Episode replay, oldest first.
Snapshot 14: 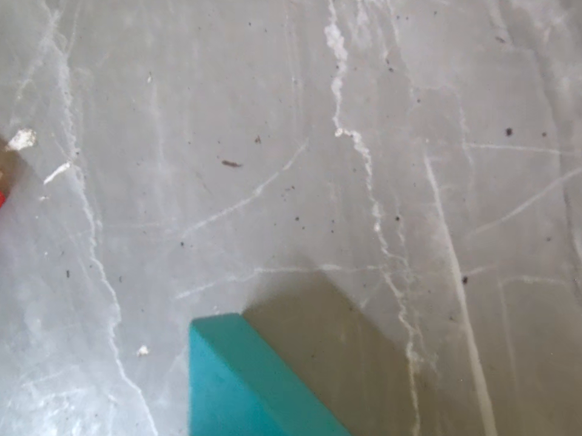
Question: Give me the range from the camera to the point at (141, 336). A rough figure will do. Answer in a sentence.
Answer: The distance from the camera to the point at (141, 336) comes out to 5 in.

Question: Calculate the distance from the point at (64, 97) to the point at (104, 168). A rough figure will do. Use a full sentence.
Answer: The segment joining the point at (64, 97) and the point at (104, 168) has a length of 1 in.

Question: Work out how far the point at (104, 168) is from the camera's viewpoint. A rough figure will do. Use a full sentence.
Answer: The camera is separated from the point at (104, 168) by 5 in.

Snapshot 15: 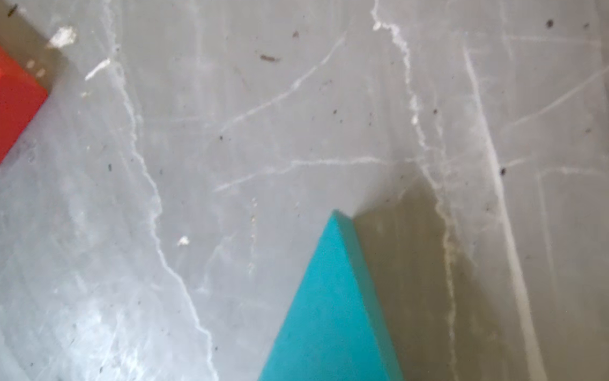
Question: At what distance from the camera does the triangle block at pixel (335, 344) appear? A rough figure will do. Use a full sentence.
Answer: Relative to the camera, the triangle block at pixel (335, 344) sits at a depth of 3 in.

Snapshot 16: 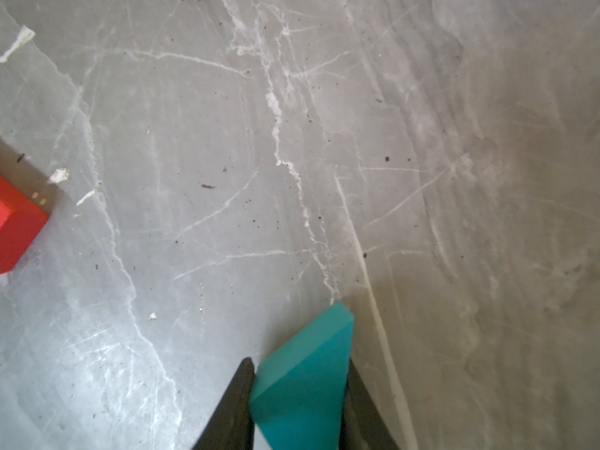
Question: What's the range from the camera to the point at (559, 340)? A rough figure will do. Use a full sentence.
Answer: The image puts the point at (559, 340) at a depth of 4 in.

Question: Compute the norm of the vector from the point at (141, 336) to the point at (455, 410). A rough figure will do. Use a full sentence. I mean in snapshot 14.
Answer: Going straight from the point at (141, 336) to the point at (455, 410) covers 4 in.

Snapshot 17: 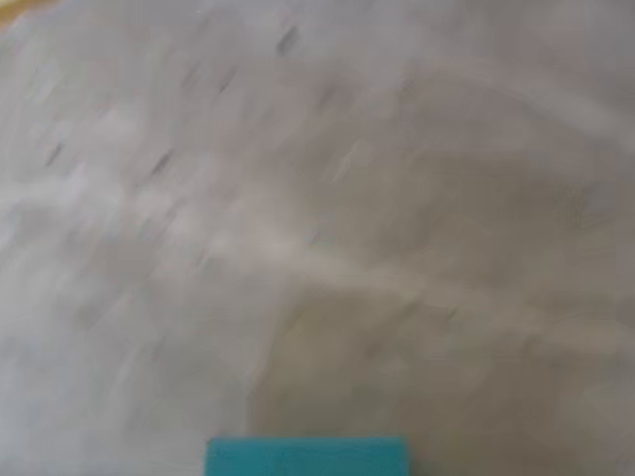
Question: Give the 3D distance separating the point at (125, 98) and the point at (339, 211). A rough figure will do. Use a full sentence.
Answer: From the point at (125, 98) to the point at (339, 211) it is 2 in.

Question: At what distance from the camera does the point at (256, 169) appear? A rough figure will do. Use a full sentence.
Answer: The image puts the point at (256, 169) at a depth of 5 in.

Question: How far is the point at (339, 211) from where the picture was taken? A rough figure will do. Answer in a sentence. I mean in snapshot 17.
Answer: The distance from the camera to the point at (339, 211) comes out to 5 in.

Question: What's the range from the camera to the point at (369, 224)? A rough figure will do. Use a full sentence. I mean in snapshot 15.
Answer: The distance from the camera to the point at (369, 224) is 4 in.

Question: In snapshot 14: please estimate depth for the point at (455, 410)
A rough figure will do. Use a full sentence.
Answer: The range from the camera to the point at (455, 410) is 4 in.

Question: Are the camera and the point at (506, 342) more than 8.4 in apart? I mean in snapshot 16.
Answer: No

